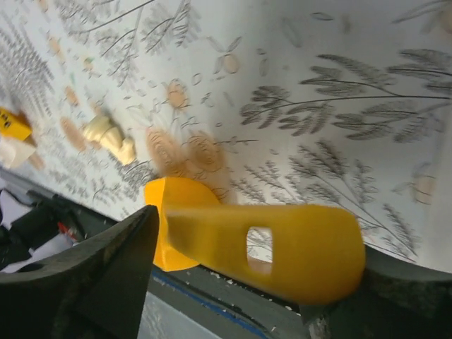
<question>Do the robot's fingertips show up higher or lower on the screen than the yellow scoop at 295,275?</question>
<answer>higher</answer>
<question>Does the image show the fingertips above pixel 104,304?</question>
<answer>yes</answer>
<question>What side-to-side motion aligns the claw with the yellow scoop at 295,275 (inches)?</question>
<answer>0.7 in right</answer>
